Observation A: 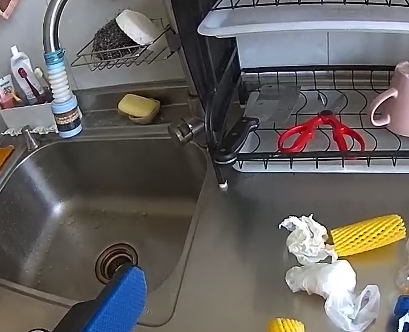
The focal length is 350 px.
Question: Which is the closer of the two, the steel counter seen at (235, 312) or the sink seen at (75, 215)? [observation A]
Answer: the steel counter

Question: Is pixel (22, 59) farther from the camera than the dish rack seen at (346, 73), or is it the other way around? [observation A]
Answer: pixel (22, 59)

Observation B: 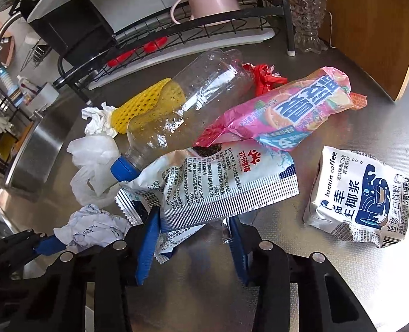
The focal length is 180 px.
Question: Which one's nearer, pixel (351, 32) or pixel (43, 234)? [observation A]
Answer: pixel (351, 32)

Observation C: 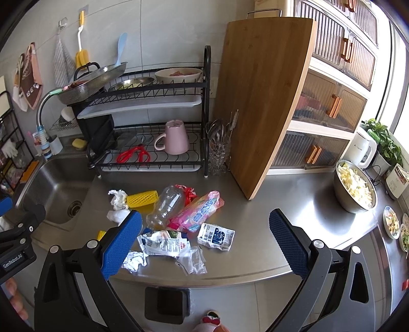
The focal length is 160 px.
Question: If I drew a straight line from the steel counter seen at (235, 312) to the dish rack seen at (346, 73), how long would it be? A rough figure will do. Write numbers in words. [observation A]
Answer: four hundred seventy-nine millimetres

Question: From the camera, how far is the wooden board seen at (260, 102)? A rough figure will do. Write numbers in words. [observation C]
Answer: three hundred thirty-nine millimetres

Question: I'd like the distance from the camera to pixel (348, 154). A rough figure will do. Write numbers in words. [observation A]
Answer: four hundred thirty-six millimetres

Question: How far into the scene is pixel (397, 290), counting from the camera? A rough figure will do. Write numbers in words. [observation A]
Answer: three hundred fifty-one millimetres

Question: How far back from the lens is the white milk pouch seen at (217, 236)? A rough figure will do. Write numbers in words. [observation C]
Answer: three hundred fifty-five millimetres

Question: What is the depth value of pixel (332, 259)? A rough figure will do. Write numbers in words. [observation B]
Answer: ninety-two millimetres

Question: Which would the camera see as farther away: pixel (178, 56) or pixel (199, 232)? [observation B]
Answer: pixel (178, 56)

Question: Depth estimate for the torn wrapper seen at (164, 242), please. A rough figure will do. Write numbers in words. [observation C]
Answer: three hundred sixteen millimetres

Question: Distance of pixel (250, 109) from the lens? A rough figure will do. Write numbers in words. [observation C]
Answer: three hundred eighty-two millimetres

